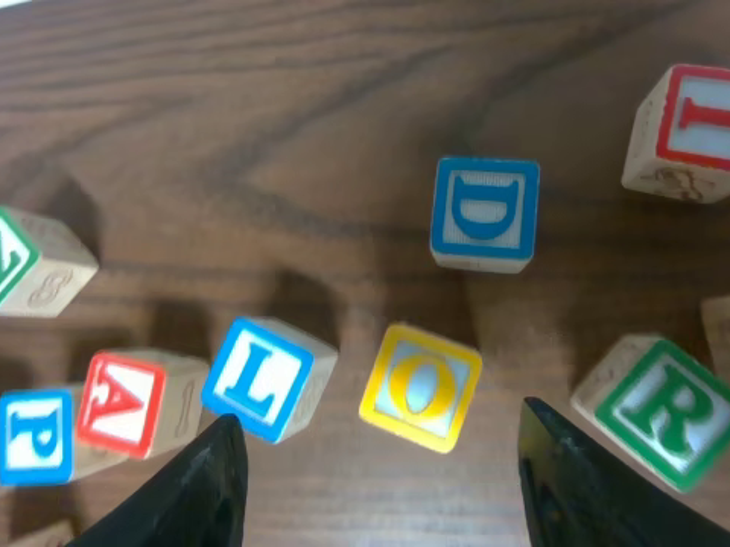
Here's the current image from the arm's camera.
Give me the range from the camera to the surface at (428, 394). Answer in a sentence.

That's 0.144 m.

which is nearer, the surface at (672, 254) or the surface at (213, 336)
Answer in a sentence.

I'd say the surface at (672, 254).

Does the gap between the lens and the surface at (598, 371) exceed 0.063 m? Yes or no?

yes

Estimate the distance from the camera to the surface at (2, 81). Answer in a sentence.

The surface at (2, 81) sits about 0.229 m away.

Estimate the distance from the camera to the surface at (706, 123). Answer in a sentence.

It's roughly 0.137 m from the lens.

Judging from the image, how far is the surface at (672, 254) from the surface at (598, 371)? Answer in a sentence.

They're about 0.048 m apart.

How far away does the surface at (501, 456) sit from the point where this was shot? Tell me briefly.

0.166 m.

